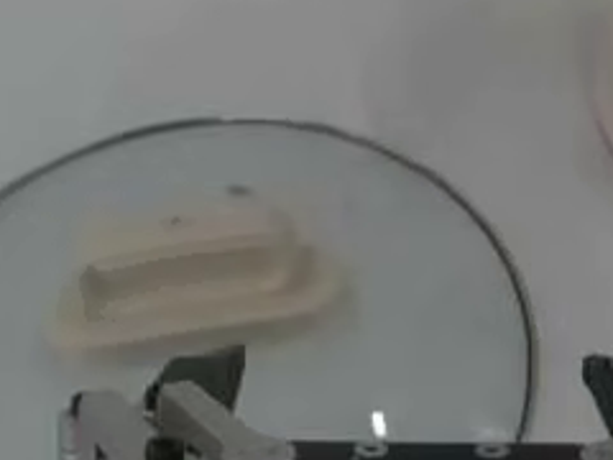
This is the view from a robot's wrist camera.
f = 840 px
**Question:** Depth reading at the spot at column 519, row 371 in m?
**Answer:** The depth is 0.355 m.

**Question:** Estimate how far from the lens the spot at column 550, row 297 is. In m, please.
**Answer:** It's 0.388 m away.

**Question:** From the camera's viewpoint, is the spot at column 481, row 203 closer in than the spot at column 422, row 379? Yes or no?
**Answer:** no

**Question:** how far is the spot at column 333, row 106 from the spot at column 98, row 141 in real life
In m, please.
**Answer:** Somewhere around 0.133 m.

